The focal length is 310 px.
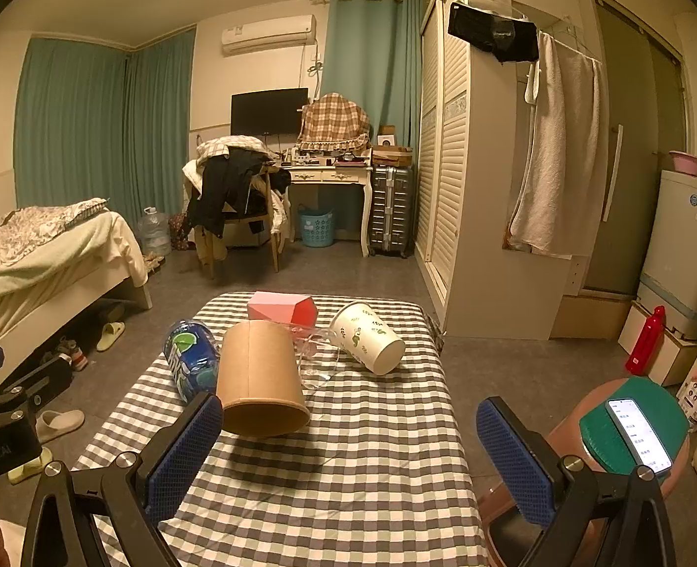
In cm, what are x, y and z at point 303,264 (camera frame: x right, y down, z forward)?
(-33.0, -14.0, 222.8)

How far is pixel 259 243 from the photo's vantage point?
2483mm

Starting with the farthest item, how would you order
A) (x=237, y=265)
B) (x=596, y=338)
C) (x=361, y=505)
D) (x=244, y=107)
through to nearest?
(x=244, y=107), (x=237, y=265), (x=596, y=338), (x=361, y=505)

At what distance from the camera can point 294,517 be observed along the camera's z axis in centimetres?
18.8

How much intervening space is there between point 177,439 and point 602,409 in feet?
1.759

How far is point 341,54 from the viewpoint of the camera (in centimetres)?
219.0

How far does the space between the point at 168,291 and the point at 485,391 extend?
190.8 centimetres

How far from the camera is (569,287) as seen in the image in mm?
1245

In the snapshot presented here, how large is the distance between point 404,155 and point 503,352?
1.623 meters

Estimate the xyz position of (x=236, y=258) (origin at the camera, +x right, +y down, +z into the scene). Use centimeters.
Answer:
(-89.8, -21.3, 234.4)

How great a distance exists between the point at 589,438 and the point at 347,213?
100.13 inches

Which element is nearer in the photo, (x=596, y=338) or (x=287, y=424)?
(x=287, y=424)

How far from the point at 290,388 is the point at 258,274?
1891 millimetres

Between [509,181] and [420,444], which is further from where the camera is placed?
[509,181]

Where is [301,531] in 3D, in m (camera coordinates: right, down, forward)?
(-0.037, 0.190, 0.177)

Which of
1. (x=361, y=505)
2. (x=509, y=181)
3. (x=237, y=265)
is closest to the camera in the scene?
(x=361, y=505)

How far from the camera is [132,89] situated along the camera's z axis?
2.338m

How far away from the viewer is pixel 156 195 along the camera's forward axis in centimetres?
291.0

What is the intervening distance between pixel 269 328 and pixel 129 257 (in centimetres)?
151.3

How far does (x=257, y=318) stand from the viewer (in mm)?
438

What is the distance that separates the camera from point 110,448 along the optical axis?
21.4 centimetres

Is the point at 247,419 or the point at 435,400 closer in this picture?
the point at 247,419

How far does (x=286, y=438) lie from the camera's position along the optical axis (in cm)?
27.0
